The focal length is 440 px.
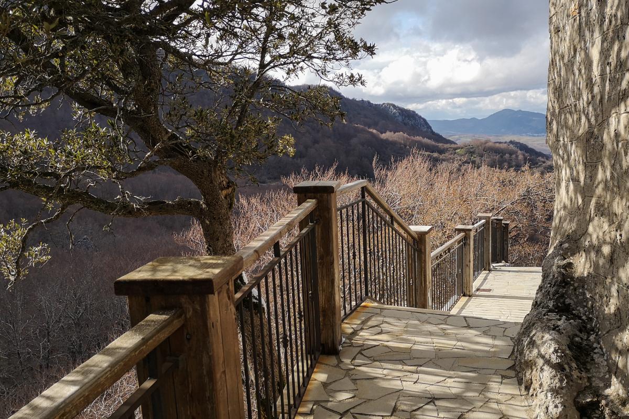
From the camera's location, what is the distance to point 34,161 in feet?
16.8

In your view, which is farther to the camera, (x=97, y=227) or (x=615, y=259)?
(x=97, y=227)

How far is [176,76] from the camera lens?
5594 millimetres

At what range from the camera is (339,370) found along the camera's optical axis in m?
3.24

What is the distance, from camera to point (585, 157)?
2.88 metres

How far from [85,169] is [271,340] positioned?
3.76 metres

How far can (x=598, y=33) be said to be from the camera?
8.75ft

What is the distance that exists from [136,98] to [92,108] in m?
0.96

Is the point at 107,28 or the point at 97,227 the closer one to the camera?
the point at 107,28

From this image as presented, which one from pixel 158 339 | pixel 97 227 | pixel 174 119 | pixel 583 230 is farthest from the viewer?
pixel 97 227

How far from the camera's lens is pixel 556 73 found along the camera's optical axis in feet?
11.3

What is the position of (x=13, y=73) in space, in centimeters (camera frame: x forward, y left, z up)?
(399, 272, 123)

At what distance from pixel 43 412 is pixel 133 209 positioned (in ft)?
18.7

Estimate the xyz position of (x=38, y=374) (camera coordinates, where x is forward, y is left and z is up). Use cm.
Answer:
(1728, 1082, -645)

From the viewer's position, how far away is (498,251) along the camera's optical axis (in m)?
12.2

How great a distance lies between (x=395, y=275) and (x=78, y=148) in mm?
4136

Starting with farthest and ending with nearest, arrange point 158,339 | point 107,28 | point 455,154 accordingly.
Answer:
point 455,154 > point 107,28 > point 158,339

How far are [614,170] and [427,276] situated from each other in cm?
340

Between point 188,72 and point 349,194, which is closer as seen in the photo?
point 188,72

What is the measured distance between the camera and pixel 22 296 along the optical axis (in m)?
20.1

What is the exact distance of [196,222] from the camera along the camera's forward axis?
20500 mm

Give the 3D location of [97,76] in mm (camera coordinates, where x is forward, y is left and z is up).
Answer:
(4512, 2223, 1357)

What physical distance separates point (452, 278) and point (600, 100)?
17.9ft
